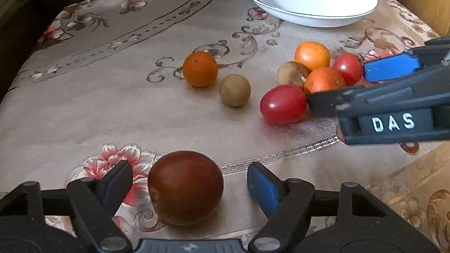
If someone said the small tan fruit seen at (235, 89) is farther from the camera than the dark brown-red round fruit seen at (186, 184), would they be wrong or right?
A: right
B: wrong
A
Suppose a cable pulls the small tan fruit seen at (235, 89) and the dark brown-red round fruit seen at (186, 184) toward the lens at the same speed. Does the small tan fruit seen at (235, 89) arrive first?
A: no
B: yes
A
